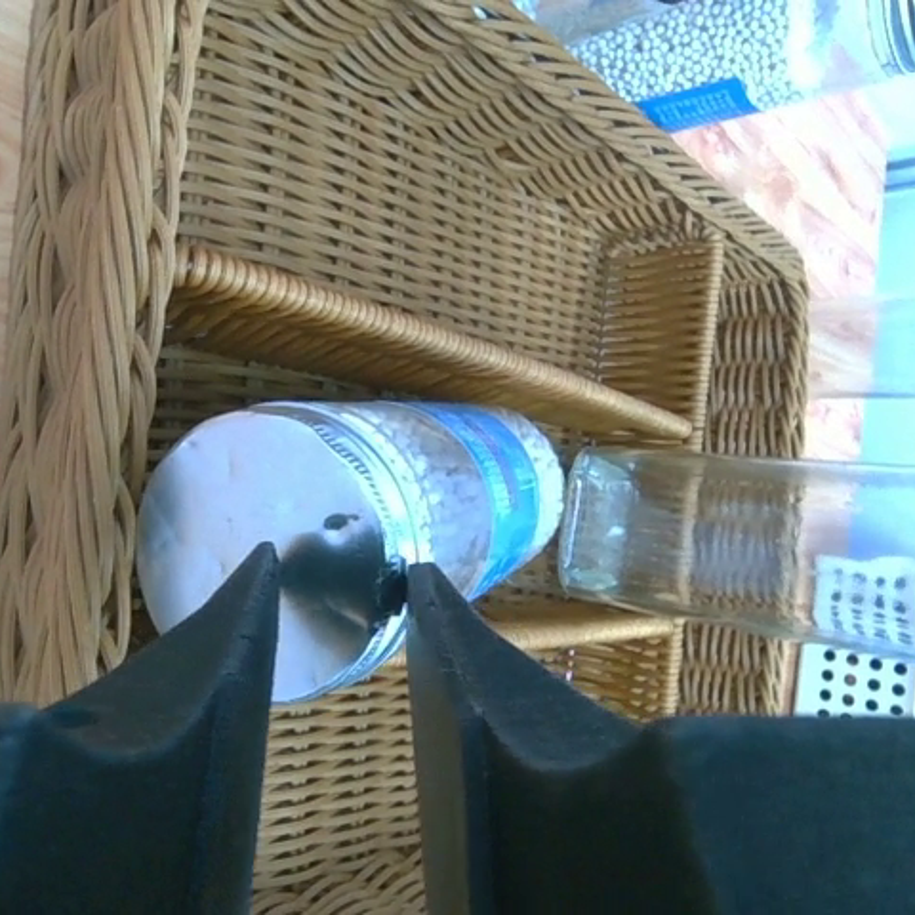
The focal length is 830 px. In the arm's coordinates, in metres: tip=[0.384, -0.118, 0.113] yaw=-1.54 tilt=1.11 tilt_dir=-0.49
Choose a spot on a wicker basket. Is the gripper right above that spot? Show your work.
Wicker basket: at (359, 208)
Where the gripper would land: (355, 568)
Error right in the picture ≈ 0.085 m
Error up in the picture ≈ 0.107 m
Picture right, in the arm's axes = (cos(yaw), sin(yaw)) = (cos(-1.54), sin(-1.54)) = (0.031, -1.000)
Picture up, in the arm's axes = (-sin(yaw), cos(yaw)) = (1.000, 0.031)
Move = error right × picture right + error up × picture up = 0.085 × (0.031, -1.000) + 0.107 × (1.000, 0.031) = (0.110, -0.082) m
New position = tip + move = (0.384, -0.118) + (0.110, -0.082) = (0.494, -0.200) m
Distance to move = √(0.110² + (-0.082)²) = 0.137 m
Lined up (within 0.02 m)? 0.137 ≥ 0.02, so no
